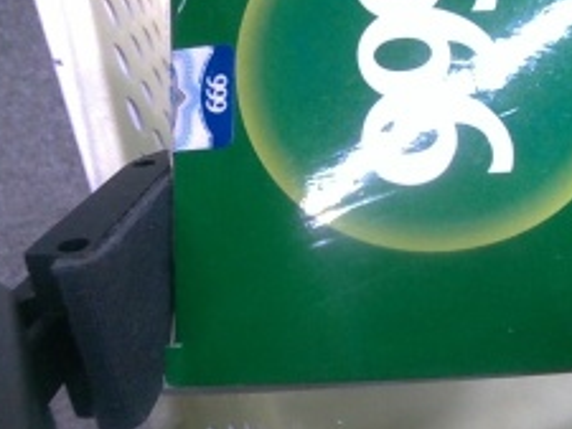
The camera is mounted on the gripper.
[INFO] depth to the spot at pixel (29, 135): 100.9 centimeters.
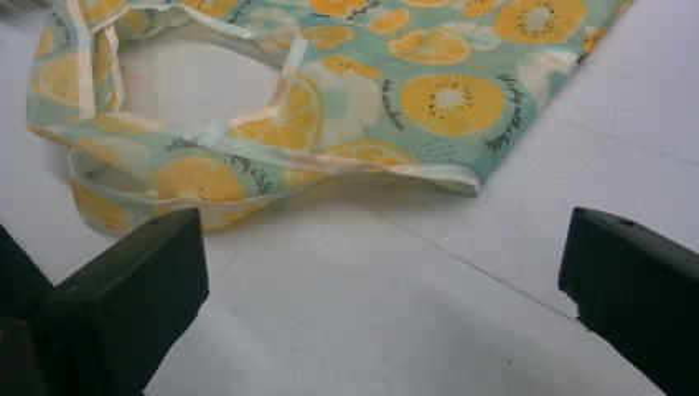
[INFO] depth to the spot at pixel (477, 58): 19.5 centimeters.
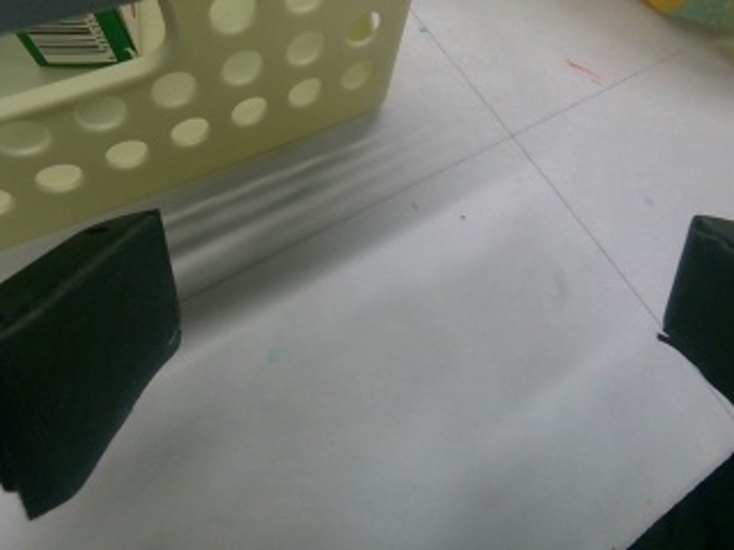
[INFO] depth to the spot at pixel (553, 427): 12.5 centimeters.
